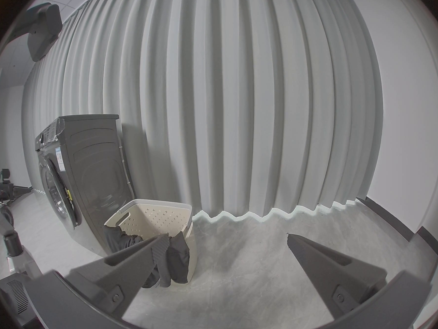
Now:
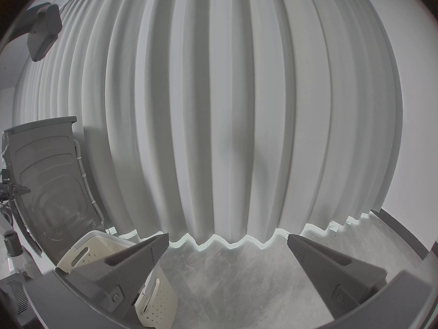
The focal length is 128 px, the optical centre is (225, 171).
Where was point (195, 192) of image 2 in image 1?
[212, 173]
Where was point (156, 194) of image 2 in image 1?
[182, 175]
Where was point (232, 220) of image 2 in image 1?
[238, 196]
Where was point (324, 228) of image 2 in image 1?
[312, 209]
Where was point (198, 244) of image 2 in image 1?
[211, 217]
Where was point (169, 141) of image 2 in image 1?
[194, 137]
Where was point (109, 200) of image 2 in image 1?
[139, 182]
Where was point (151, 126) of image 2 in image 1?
[183, 126]
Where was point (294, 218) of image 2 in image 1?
[285, 199]
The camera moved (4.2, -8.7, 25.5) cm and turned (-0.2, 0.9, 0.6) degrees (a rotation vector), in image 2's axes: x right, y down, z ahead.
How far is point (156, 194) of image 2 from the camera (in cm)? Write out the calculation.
Same point in image 1: (182, 175)
Lens distortion: too large to triangulate
Depth ≈ 60.6 cm
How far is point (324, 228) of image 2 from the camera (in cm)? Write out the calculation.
Same point in image 1: (312, 209)
Lens distortion: too large to triangulate
Depth ≈ 71.3 cm
